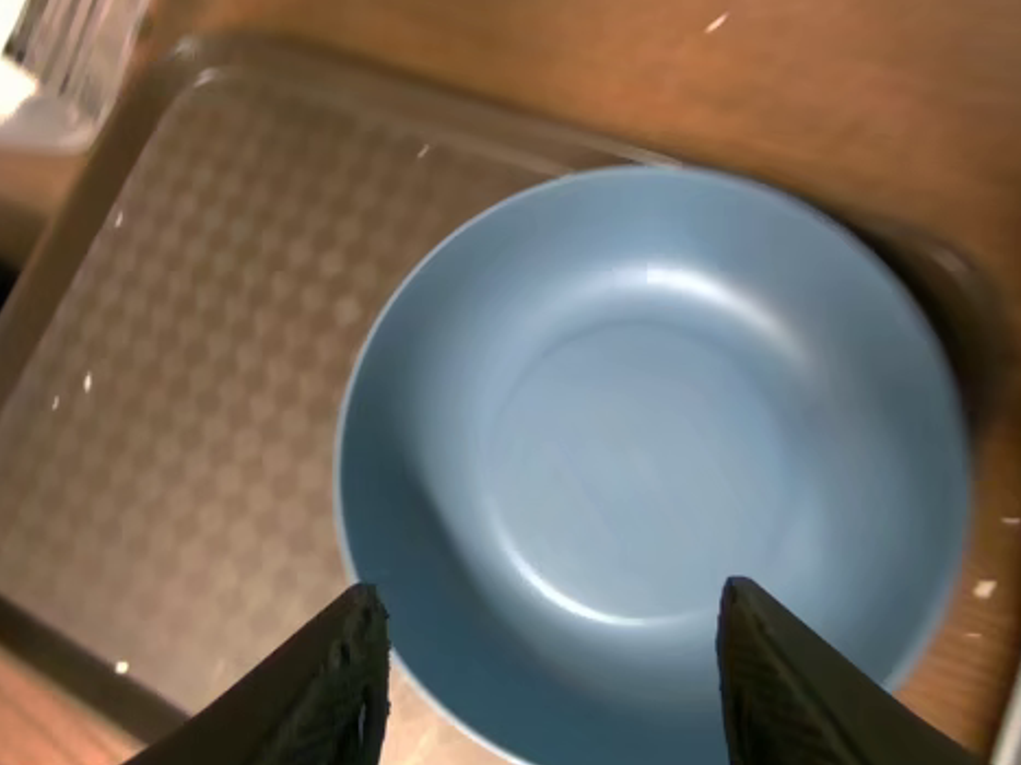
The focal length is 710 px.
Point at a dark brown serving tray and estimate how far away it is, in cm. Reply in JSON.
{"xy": [116, 530], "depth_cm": 31.2}
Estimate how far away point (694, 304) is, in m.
0.27
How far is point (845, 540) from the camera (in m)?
0.24
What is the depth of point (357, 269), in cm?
31.7
